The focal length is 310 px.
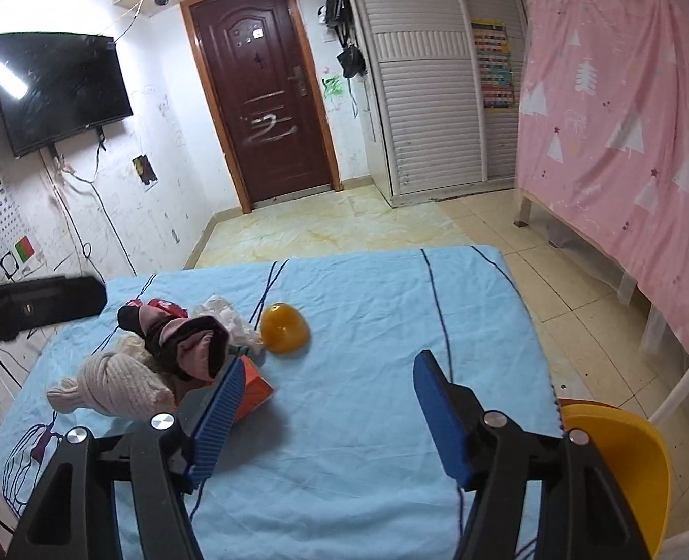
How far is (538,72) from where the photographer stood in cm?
110.6

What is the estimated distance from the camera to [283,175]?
2544mm

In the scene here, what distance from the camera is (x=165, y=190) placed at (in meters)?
1.766

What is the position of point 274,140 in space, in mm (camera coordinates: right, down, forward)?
(-569, -1157, 2363)

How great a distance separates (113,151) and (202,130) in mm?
1118

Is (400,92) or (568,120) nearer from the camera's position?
(568,120)

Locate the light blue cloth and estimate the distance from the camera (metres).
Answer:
(376, 468), 0.155 metres

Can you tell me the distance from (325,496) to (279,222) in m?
2.315

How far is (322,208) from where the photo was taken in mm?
2398

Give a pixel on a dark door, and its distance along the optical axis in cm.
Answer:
(265, 87), 209.6 cm

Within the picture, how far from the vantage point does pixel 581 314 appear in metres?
1.079

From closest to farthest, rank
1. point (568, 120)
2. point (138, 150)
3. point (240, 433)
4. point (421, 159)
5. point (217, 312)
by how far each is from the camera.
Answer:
point (240, 433), point (217, 312), point (568, 120), point (138, 150), point (421, 159)

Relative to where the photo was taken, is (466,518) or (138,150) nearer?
(466,518)

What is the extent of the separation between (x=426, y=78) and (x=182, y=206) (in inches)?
75.03

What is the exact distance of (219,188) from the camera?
2.481m

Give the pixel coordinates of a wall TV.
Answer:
[57, 87]

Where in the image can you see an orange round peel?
[284,327]

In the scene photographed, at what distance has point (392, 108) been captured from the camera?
69.40 inches

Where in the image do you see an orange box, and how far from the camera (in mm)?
(257, 387), 183 mm

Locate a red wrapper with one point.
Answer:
(163, 305)

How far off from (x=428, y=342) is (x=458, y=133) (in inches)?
83.26

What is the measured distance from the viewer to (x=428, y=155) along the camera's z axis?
1976 mm

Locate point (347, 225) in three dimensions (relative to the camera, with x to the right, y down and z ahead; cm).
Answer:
(2.2, -37.1, 209.7)
